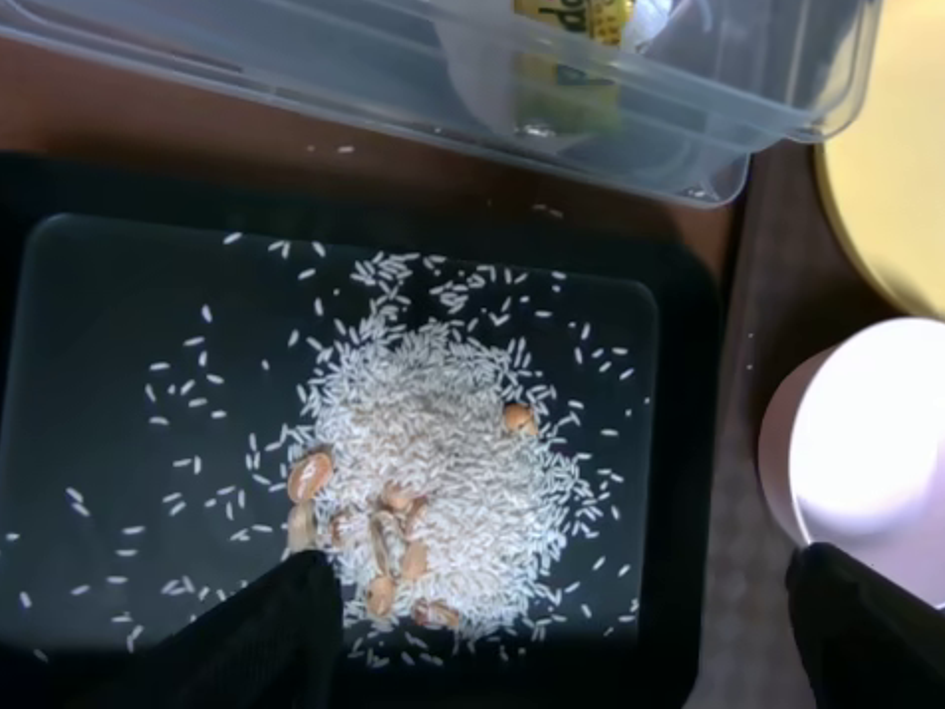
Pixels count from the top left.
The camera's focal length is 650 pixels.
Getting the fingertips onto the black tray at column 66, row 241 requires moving 18.2 cm to the left, 0.5 cm up and 15.9 cm forward.
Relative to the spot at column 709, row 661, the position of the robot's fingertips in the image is higher.
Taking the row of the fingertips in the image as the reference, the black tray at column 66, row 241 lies above it.
